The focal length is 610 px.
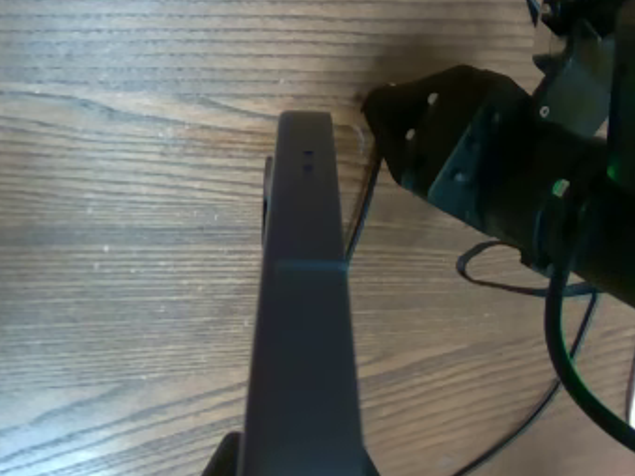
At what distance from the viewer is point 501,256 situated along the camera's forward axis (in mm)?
465

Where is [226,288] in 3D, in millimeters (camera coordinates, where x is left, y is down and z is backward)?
(55, 30, -361)

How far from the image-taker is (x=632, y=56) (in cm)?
20.5

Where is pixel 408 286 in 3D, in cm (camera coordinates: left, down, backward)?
(-6.2, 3.4, -42.7)

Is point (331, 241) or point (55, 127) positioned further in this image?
point (55, 127)

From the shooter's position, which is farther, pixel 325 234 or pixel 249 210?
pixel 249 210

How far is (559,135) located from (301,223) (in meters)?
0.228

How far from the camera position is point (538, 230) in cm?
27.5

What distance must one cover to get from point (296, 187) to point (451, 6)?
0.350 metres

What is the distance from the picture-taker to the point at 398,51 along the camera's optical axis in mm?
391

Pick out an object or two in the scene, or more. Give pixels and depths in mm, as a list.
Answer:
- phone (301, 267): 82 mm

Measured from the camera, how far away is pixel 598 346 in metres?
0.539

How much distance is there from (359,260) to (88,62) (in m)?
0.204

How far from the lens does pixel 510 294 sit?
47.6 centimetres

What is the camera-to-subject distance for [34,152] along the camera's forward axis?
296 mm

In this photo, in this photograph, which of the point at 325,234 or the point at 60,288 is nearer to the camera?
the point at 325,234

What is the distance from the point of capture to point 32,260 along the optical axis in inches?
11.99

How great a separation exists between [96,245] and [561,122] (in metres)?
0.244
